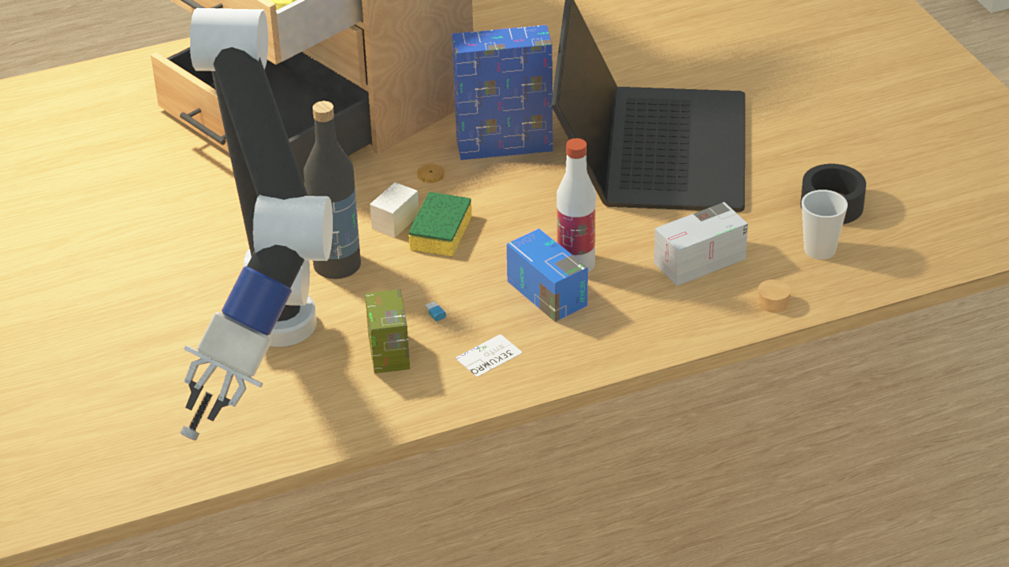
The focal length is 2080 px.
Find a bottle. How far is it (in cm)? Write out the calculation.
Pixel: (577, 206)
Endpoints: (556, 205), (595, 205)
Size in the image = 595 - 556 = 39 px
Actual size ≈ 5.9 cm
Distance = focal length × actual size / size in the image = 2080 × 5.9 / 39 = 314.7 cm
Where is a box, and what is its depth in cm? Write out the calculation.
Pixel: (503, 91)
Endpoints: (455, 94), (552, 90)
Size in the image = √((552 - 455)² + (94 - 90)²) = 97 px
Actual size ≈ 16.1 cm
Distance = focal length × actual size / size in the image = 2080 × 16.1 / 97 = 345.2 cm
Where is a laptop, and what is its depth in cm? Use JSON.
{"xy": [648, 132], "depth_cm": 353.6}
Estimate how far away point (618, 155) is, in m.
3.49
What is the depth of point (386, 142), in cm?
352.6
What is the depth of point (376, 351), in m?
3.07
